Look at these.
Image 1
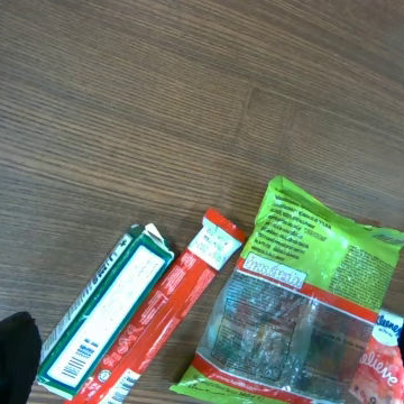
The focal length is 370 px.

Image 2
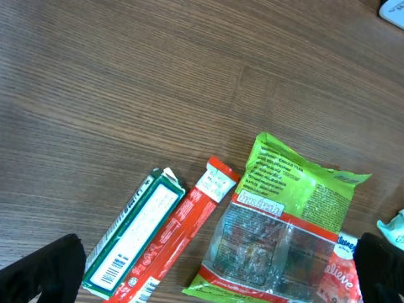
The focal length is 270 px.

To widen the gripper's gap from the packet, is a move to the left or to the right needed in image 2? left
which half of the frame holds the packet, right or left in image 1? right
